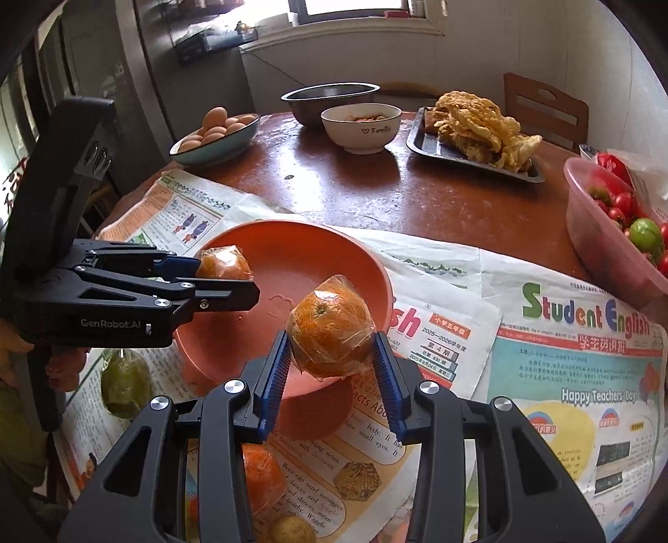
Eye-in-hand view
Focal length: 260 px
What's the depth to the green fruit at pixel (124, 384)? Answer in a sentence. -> From where the picture was taken, the green fruit at pixel (124, 384) is about 4.6 inches away.
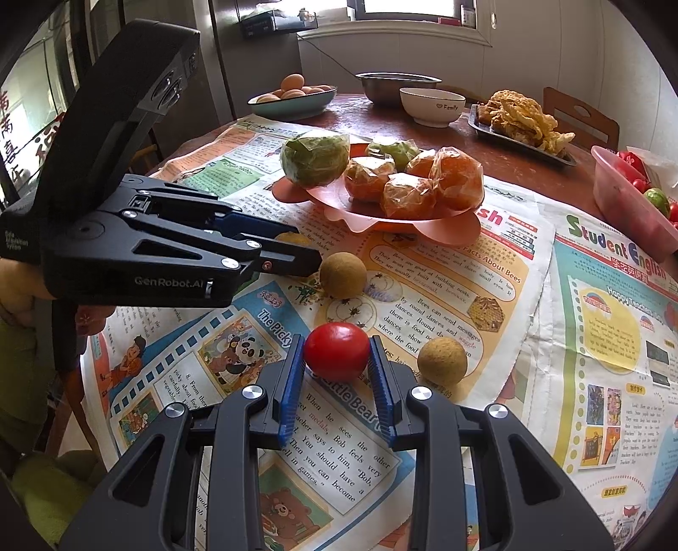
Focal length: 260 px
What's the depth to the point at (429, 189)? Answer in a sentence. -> From where the picture was taken, the point at (429, 189) is about 6.4 inches away.
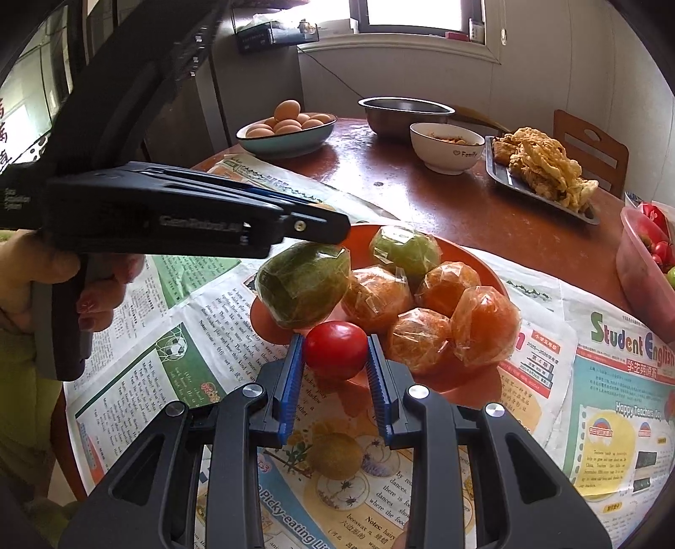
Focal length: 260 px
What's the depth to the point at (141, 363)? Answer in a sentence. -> From where the picture was taken, the point at (141, 363) is about 6.3 inches away.
